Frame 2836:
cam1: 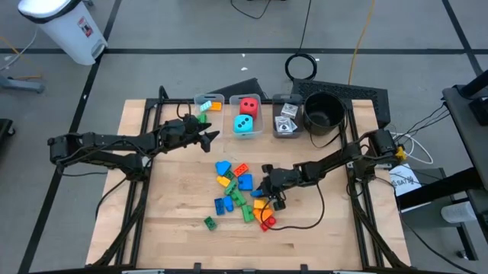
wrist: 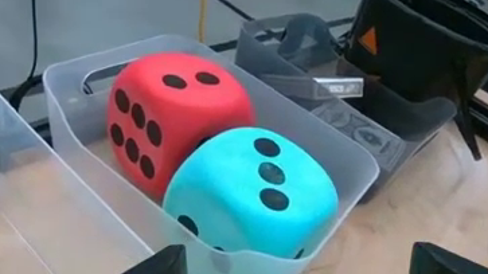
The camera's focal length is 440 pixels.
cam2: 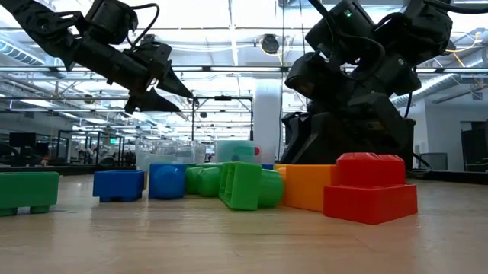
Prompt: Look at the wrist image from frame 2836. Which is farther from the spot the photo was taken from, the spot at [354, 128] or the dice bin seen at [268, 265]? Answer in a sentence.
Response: Between the spot at [354, 128] and the dice bin seen at [268, 265], the greater distance from the camera belongs to the spot at [354, 128].

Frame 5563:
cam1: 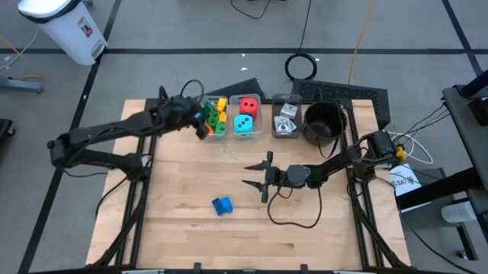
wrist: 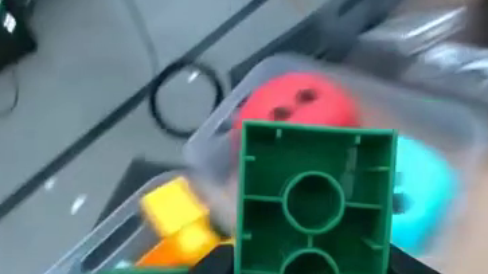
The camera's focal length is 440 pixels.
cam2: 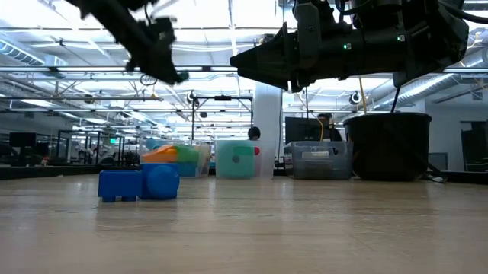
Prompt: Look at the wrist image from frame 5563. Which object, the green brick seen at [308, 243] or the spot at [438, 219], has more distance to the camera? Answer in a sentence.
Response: Between the green brick seen at [308, 243] and the spot at [438, 219], the one lying at greater depth is the spot at [438, 219].

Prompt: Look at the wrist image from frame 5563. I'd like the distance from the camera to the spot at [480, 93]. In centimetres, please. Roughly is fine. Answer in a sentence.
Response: Relative to the camera, the spot at [480, 93] sits at a depth of 37cm.

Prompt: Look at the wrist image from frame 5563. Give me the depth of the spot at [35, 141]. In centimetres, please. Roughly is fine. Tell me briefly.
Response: The spot at [35, 141] is at a depth of 178cm.

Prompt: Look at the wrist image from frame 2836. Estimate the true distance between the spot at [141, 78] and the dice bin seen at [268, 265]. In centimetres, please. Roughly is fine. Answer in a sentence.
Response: The Euclidean distance from the spot at [141, 78] to the dice bin seen at [268, 265] measures 15cm.

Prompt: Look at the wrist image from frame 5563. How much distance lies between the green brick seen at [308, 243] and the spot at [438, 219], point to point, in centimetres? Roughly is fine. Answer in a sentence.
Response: In the real scene, the green brick seen at [308, 243] and the spot at [438, 219] are separated by 21cm, point to point.

